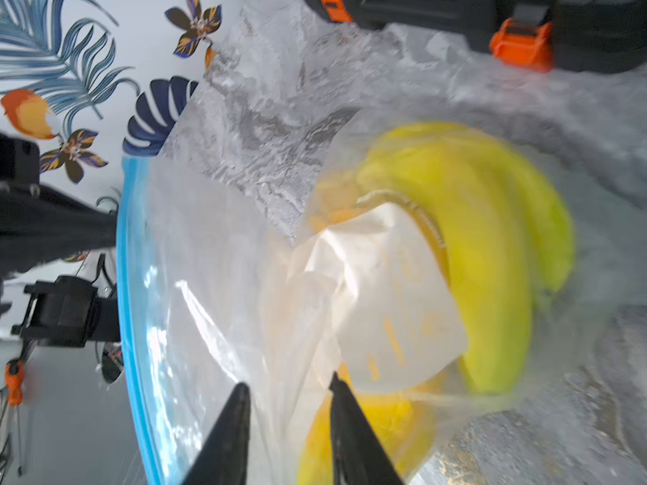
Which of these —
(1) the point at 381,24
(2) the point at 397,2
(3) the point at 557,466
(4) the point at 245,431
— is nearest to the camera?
(4) the point at 245,431

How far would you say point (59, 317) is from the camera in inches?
14.85

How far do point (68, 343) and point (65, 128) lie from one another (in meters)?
0.393

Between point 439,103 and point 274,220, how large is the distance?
0.715 feet

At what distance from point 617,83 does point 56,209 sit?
0.380 metres

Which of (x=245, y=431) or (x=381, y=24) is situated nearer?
(x=245, y=431)

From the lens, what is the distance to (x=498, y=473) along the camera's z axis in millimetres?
223

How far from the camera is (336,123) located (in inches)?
14.76

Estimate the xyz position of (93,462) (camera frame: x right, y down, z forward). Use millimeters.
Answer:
(-348, 310, 447)

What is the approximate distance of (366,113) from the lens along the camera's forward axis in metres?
0.355

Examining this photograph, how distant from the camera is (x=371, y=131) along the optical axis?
343 mm

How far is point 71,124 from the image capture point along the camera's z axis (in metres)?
0.539

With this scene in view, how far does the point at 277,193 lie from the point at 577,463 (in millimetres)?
338

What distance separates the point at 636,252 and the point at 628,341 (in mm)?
52

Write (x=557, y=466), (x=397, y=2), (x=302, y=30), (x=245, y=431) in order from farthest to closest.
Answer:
(x=302, y=30) → (x=397, y=2) → (x=557, y=466) → (x=245, y=431)

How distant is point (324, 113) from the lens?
389 mm

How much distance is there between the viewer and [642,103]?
234 mm

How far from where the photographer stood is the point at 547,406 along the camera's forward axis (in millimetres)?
219

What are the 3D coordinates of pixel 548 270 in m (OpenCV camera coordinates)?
(0.137, 0.015, 0.206)

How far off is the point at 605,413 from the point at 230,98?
0.566 metres

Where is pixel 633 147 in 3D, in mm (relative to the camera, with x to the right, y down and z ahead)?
(211, -61, 230)

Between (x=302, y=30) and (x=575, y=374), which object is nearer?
(x=575, y=374)

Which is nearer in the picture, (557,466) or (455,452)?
(557,466)
